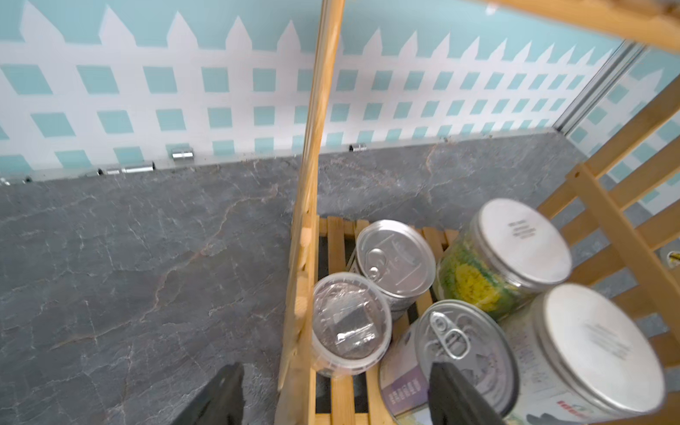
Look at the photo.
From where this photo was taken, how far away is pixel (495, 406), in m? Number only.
0.188

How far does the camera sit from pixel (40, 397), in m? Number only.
0.212

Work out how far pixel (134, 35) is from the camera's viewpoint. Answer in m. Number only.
0.296

